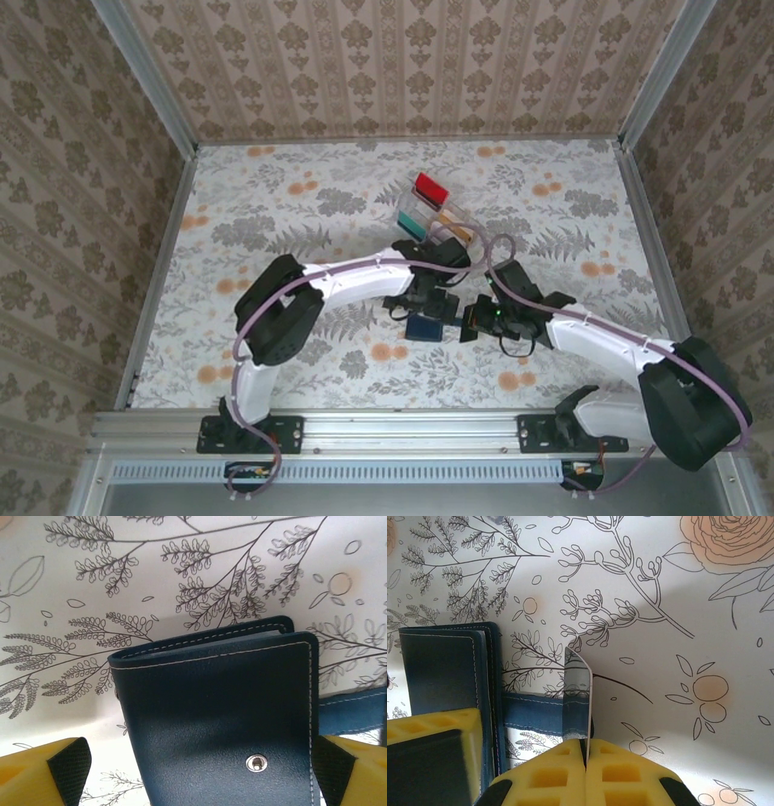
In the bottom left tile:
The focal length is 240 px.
Input: whats the distance to the card holder @ (218, 697) from the gripper fingers
1: 0.9 inches
2: 1.8 inches
Output: 1
